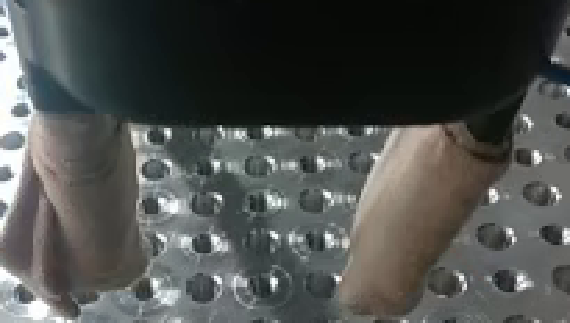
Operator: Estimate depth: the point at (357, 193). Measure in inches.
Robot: approximately 8.8in
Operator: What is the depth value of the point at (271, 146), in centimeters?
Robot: approximately 23.8cm
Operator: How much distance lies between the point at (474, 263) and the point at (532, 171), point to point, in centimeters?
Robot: approximately 3.8cm
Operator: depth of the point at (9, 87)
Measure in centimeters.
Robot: approximately 25.9cm
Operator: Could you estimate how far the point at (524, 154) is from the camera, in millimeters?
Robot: approximately 237mm
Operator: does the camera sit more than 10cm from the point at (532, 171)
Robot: yes
